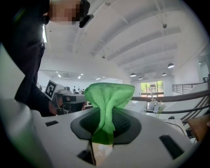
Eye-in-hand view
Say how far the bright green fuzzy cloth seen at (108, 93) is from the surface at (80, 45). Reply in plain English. They're about 308 cm apart.
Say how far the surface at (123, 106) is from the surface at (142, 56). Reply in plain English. They're about 457 cm apart.
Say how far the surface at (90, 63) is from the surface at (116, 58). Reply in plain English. They're about 204 cm apart.
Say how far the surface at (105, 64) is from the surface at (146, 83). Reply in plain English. They're about 561 cm apart.
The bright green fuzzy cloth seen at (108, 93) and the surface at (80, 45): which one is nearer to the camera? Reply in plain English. The bright green fuzzy cloth seen at (108, 93).
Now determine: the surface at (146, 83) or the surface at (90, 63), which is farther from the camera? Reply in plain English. The surface at (146, 83) lies farther out.
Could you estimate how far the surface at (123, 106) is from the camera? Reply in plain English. Roughly 10 cm.
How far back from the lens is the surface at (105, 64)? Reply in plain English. The surface at (105, 64) sits about 371 cm away.
